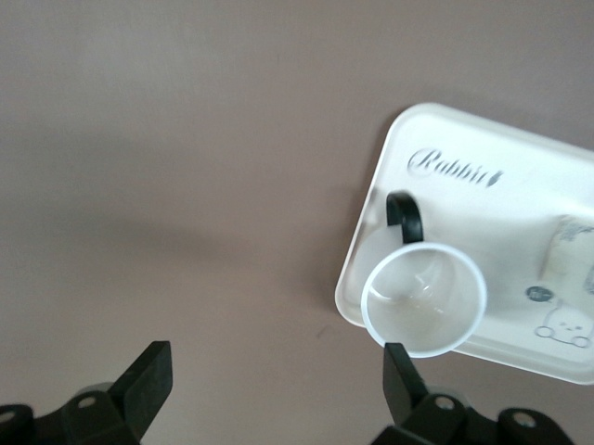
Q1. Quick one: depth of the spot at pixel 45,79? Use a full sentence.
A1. The distance from the camera to the spot at pixel 45,79 comes out to 32.3cm.

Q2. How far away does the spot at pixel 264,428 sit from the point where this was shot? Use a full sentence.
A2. Seen from the camera, the spot at pixel 264,428 lies at a depth of 41.2cm.

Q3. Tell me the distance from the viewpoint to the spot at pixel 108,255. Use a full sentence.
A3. The spot at pixel 108,255 is at a depth of 36.4cm.

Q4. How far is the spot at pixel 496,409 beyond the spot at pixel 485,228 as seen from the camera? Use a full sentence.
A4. The depth offset of the spot at pixel 496,409 relative to the spot at pixel 485,228 is 5.3cm.

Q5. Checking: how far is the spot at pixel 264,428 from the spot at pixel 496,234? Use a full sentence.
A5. The segment joining the spot at pixel 264,428 and the spot at pixel 496,234 has a length of 33.0cm.

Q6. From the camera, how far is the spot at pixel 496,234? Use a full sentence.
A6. Along the camera's viewing axis, the spot at pixel 496,234 is 34.7cm out.

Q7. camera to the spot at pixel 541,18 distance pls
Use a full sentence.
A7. The camera depth at the spot at pixel 541,18 is 30.2cm.

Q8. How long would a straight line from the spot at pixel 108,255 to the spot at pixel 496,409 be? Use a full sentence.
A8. In the real scene, the spot at pixel 108,255 and the spot at pixel 496,409 are separated by 45.2cm, point to point.

